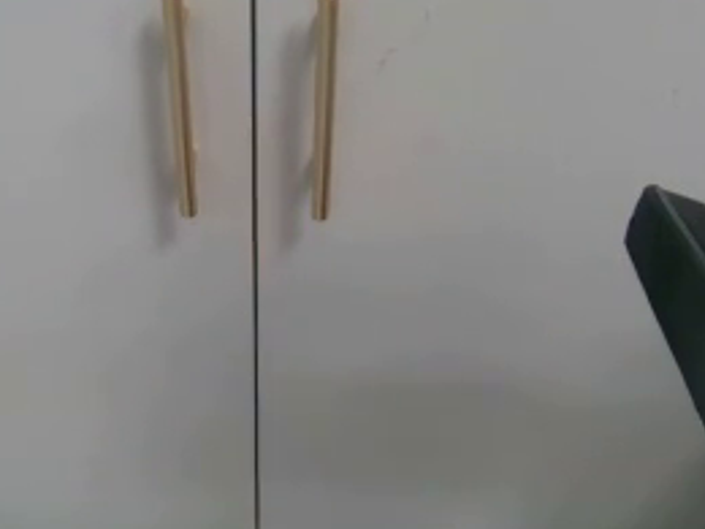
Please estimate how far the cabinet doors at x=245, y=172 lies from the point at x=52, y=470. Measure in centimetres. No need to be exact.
34 centimetres

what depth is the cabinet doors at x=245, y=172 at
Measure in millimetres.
532 millimetres

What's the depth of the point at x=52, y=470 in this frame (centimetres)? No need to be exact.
71 centimetres

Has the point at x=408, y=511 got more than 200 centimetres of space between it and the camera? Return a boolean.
False

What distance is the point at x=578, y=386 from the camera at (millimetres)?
680 millimetres

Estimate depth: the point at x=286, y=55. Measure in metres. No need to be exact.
0.48 metres

